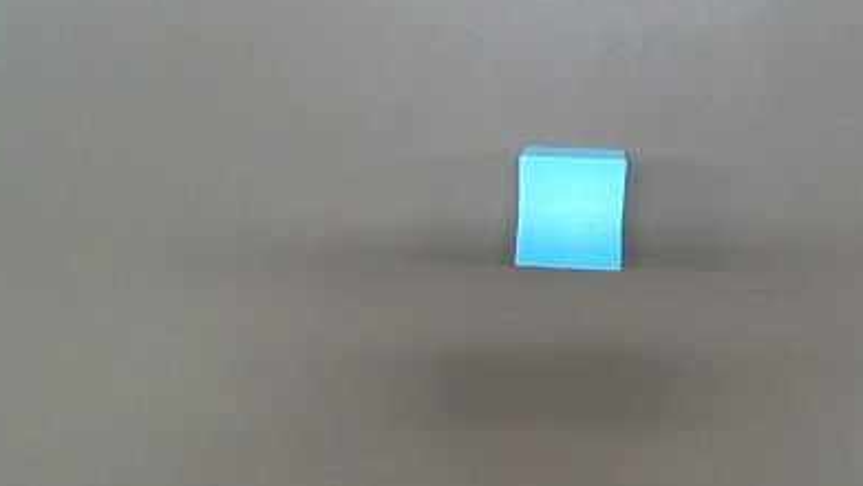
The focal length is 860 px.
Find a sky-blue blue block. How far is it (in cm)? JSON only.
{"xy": [568, 188], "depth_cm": 46.3}
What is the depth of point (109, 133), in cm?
52.3
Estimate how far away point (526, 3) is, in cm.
49.7
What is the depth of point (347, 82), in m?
0.511
